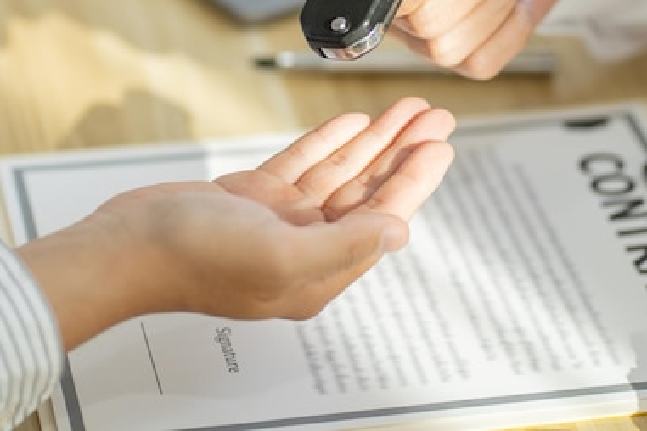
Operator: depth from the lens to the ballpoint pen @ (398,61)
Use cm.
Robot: 107.8 cm or so.
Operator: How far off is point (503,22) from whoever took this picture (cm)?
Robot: Estimated at 100.6 cm.
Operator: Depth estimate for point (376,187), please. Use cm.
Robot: It's about 88.5 cm away.
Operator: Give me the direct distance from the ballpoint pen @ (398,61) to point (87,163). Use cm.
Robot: Looks like 16.6 cm.
